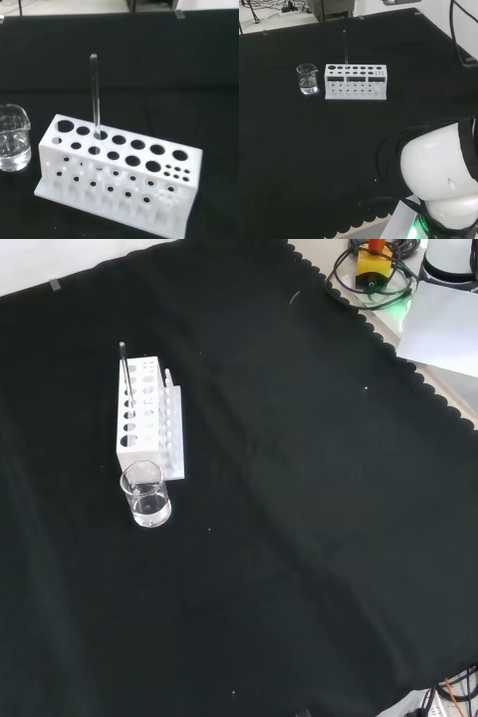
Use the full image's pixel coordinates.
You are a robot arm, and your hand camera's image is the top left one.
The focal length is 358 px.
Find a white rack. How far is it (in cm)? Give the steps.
Pixel: (118, 178)
Edge pixels: (39, 156), (194, 196)
Size in the image = √((194 − 39)² + (196 − 156)²) = 160 px
Real size ≈ 22.6 cm
Depth = focal length × real size / size in the image = 358 × 22.6 / 160 = 50.6 cm
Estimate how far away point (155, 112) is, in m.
0.703
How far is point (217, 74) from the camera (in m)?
0.788
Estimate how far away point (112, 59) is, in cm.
84.3
